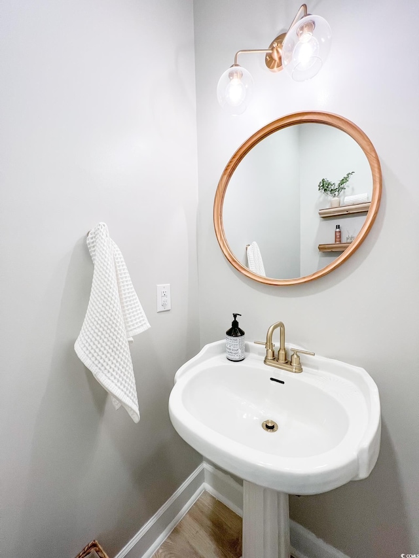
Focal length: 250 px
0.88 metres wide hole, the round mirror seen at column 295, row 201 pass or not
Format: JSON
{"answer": true}
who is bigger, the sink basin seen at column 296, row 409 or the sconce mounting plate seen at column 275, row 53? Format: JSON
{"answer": "sink basin"}
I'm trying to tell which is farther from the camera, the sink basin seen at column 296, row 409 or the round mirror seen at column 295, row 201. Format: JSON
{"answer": "round mirror"}
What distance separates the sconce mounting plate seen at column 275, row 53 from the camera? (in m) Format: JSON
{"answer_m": 0.821}
